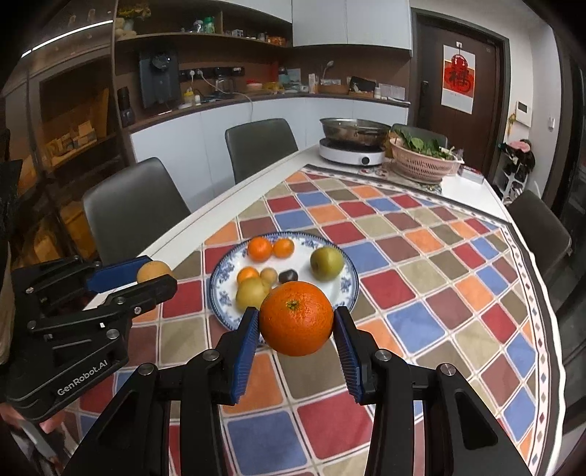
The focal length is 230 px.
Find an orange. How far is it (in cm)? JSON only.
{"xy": [296, 316], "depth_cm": 10.1}
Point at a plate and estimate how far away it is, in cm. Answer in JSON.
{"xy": [340, 290], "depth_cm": 30.8}
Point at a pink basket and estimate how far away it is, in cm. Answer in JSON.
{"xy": [426, 169], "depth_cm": 57.0}
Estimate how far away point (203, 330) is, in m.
0.269
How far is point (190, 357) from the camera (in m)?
0.237
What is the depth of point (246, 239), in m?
0.418
